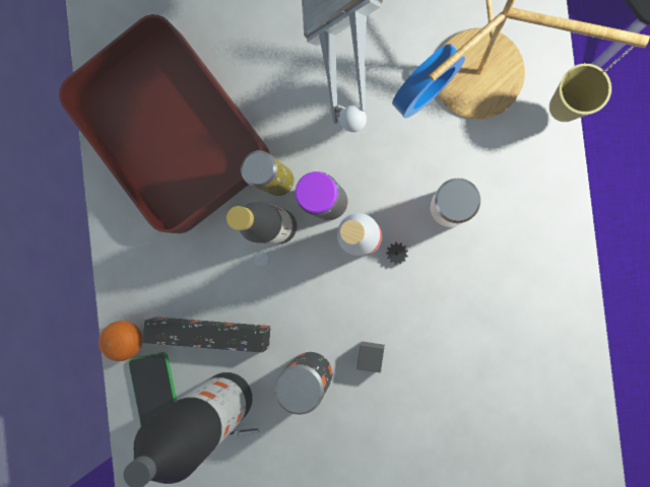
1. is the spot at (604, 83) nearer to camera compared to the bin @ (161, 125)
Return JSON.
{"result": true}
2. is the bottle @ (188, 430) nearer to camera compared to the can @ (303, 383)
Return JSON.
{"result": true}
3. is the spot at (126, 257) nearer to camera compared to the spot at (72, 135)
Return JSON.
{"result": true}
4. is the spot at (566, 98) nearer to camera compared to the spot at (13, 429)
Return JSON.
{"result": true}
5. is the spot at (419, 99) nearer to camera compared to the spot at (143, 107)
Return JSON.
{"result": true}
